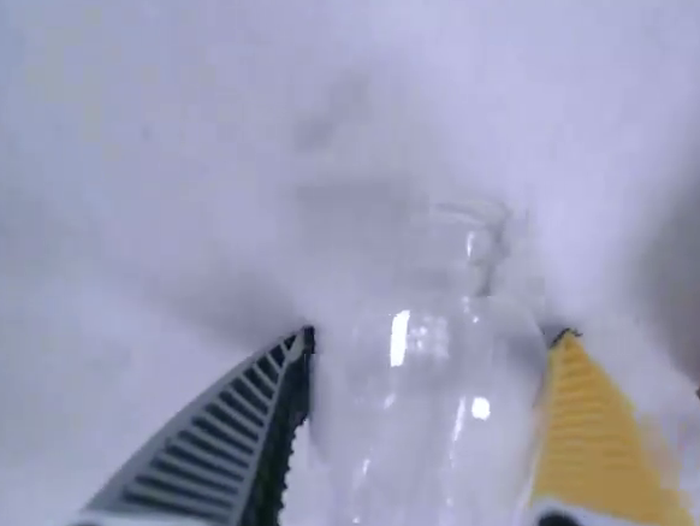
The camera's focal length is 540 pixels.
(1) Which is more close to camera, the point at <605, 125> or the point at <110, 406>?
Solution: The point at <605, 125>
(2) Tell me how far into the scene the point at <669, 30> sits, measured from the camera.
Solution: 92 millimeters
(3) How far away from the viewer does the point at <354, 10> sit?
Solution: 90 millimeters
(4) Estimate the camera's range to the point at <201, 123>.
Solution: 99 millimeters
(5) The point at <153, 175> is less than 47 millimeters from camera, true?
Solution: No
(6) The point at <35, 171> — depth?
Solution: 102 millimeters
